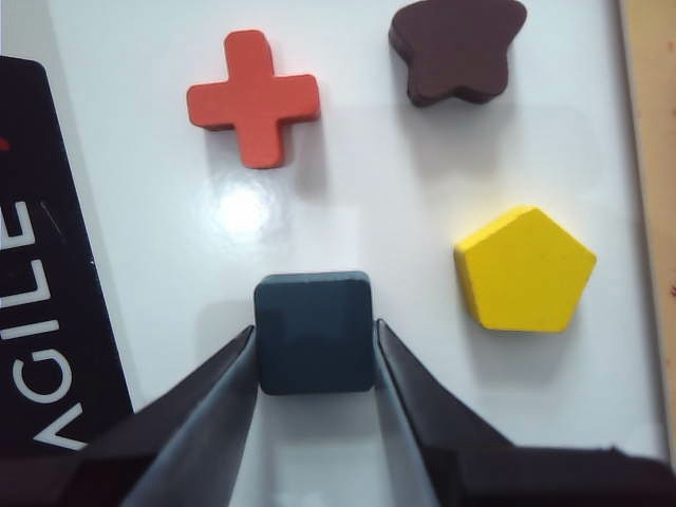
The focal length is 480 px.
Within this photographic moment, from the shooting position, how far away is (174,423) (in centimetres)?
7.0

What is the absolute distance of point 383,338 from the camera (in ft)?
0.365

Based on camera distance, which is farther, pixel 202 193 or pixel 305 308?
pixel 202 193

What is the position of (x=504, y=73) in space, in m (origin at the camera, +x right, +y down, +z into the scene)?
(0.043, -0.048, 0.131)

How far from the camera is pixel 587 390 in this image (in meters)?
0.154

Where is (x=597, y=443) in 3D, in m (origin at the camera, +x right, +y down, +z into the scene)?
(0.082, 0.062, 0.156)

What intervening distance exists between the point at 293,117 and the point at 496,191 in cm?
6.6

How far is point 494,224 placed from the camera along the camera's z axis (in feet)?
0.472

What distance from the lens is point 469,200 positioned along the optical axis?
150 mm

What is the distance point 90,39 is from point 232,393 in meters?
0.118

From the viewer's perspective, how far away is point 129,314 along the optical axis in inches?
6.24

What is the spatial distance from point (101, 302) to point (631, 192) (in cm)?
16.9

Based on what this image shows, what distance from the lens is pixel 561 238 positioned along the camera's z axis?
13.7cm

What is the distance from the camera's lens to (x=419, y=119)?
147 millimetres

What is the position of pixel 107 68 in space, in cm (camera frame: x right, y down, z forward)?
(-7.2, -5.6, 14.6)

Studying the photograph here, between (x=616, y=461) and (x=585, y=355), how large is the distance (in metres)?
0.122

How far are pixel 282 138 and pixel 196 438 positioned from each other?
0.299ft

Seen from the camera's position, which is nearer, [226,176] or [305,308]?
[305,308]

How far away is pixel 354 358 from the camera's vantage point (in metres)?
0.122

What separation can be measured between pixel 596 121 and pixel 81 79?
155 mm
